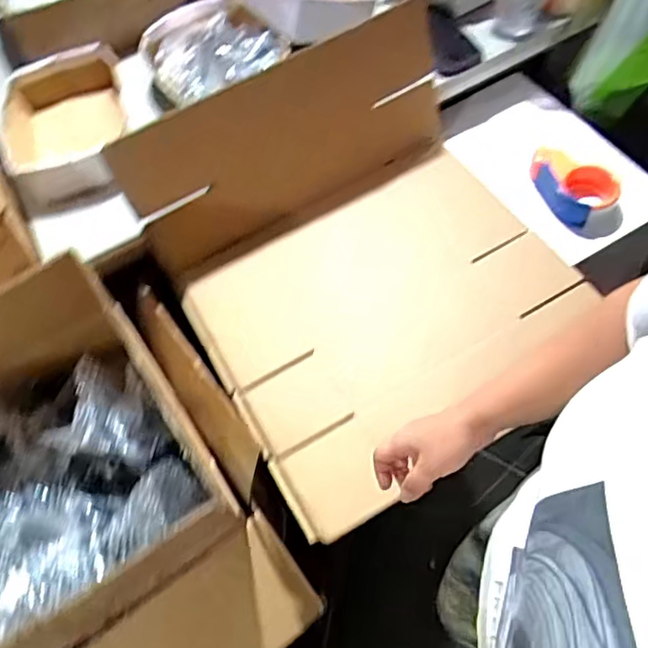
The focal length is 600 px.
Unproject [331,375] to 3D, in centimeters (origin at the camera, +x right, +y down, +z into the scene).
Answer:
(0.9, 6.7, 78.2)

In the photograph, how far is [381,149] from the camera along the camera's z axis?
957 millimetres

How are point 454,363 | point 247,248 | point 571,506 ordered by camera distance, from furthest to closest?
point 247,248
point 454,363
point 571,506

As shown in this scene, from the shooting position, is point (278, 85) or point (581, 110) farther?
point (581, 110)

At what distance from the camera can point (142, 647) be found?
2.818 feet

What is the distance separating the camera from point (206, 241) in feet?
3.024

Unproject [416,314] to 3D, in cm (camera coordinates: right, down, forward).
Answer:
(12.4, -1.3, 80.6)

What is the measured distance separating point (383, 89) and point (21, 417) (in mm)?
705

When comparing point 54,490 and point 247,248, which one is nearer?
point 54,490

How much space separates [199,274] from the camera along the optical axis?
94.6 cm

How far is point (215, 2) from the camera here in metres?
0.999

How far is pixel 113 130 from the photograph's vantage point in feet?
3.506

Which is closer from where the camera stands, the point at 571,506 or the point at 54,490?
the point at 571,506

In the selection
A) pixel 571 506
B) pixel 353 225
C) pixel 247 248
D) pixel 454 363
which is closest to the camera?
pixel 571 506

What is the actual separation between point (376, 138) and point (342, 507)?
55.9 centimetres

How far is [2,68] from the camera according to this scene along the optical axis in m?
1.096

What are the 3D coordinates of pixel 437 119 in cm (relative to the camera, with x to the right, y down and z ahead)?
(18.6, -33.5, 99.2)

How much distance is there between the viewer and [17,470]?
80.8 cm

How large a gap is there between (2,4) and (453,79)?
812mm

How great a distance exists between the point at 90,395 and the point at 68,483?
135 mm

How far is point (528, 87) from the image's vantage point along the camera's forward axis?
40.66 inches

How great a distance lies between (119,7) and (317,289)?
0.729 meters

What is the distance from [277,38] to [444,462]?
730mm
